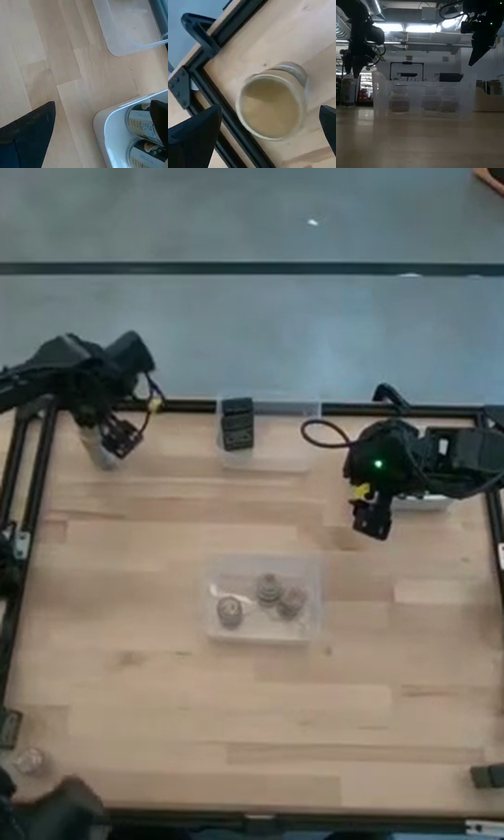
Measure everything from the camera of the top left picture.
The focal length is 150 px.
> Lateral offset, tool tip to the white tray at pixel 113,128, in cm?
3.4 centimetres to the right
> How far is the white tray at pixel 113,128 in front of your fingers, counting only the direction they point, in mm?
124 millimetres
